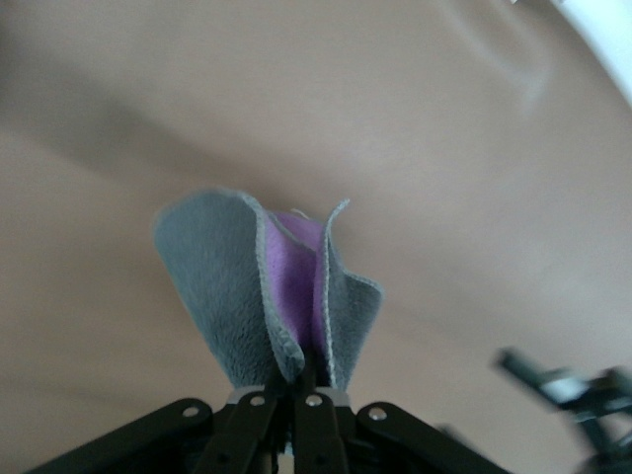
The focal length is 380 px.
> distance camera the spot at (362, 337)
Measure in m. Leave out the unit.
0.230
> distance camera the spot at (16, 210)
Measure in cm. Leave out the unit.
43.3
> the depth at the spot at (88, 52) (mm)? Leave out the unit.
390
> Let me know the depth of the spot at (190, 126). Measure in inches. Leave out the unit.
17.5
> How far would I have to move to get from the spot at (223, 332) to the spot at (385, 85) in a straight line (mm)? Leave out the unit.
402
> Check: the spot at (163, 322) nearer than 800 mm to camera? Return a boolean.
True
